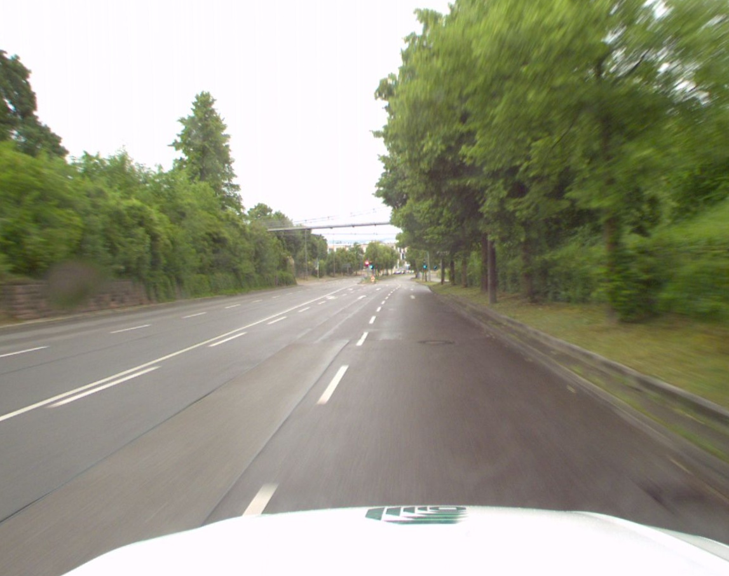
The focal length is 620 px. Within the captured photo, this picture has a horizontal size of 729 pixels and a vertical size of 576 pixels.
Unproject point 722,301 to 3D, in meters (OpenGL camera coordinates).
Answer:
(5.13, -0.19, -8.45)

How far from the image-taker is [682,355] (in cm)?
737

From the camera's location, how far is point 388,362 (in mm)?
10710

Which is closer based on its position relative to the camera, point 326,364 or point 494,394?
point 494,394

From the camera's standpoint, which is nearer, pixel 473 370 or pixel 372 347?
pixel 473 370

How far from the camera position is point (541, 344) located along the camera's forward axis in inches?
445

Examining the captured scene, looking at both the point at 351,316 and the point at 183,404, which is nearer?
the point at 183,404

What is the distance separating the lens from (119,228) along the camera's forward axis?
29.0 m

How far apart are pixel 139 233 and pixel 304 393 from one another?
2431 cm

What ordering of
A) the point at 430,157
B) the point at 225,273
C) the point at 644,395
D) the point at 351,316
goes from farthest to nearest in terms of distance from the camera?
1. the point at 225,273
2. the point at 351,316
3. the point at 430,157
4. the point at 644,395

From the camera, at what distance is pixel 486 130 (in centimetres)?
1235

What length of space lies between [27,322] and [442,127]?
48.8 ft

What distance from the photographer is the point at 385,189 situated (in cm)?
2890

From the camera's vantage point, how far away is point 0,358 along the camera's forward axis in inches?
481

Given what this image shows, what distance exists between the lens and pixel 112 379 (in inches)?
376

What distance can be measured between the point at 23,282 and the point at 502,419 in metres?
18.8

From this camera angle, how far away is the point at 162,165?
39.3m

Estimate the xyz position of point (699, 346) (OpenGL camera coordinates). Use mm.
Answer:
(4375, -750, -7727)

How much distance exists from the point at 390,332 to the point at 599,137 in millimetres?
7496

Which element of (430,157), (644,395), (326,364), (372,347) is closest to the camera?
(644,395)

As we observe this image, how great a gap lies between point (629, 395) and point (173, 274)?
101 ft

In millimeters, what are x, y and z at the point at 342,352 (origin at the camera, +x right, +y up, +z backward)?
(-361, -1240, -12137)

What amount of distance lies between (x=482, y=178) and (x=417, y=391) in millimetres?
10633
